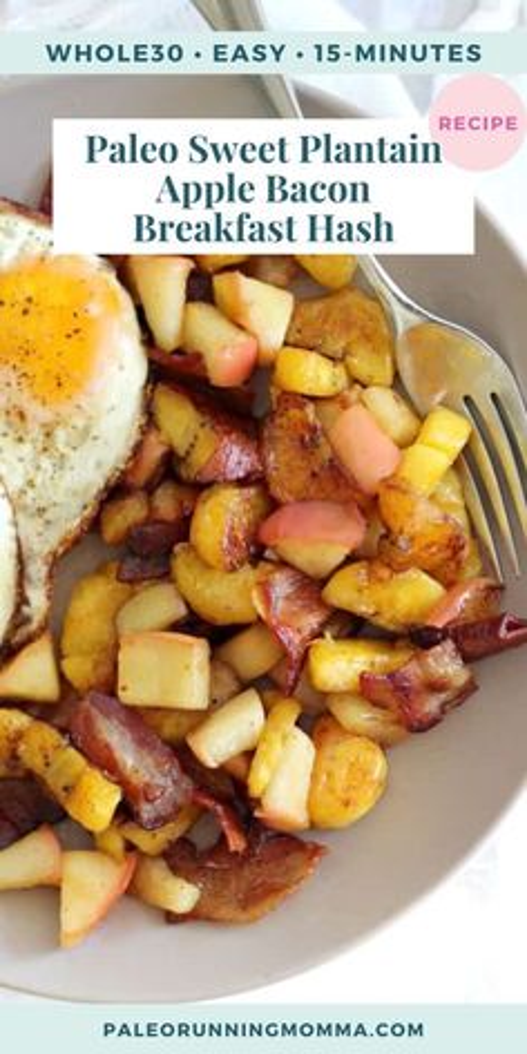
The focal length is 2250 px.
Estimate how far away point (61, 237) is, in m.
0.596
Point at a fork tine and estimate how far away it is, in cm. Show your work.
Position in the image: (492, 487)
Endpoints: (467, 405), (519, 575)
Span in pixels = √((519 − 467)² + (575 − 405)²) = 178 px
Actual span ≈ 4.7 cm
Depth = focal length × actual span ÷ span in pixels = 2250 × 4.7 ÷ 178 = 59.4 cm
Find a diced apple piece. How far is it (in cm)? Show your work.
Position in the image: (289, 784)
Endpoints: (280, 829), (300, 729)
Span in pixels = √((300 − 280)² + (829 − 729)²) = 102 px
Actual span ≈ 2.6 cm
Depth = focal length × actual span ÷ span in pixels = 2250 × 2.6 ÷ 102 = 57.4 cm
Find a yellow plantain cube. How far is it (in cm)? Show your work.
Position in the image: (385, 595)
Endpoints: (327, 586), (436, 601)
Span in pixels = √((436 − 327)² + (601 − 586)²) = 110 px
Actual span ≈ 2.9 cm
Depth = focal length × actual span ÷ span in pixels = 2250 × 2.9 ÷ 110 = 59.3 cm
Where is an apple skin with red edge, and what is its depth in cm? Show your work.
Position in the image: (90, 892)
Endpoints: (61, 945), (108, 856)
Span in pixels = √((108 − 61)² + (945 − 856)²) = 101 px
Actual span ≈ 2.6 cm
Depth = focal length × actual span ÷ span in pixels = 2250 × 2.6 ÷ 101 = 57.9 cm
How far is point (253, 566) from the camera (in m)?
0.589
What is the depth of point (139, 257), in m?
0.598
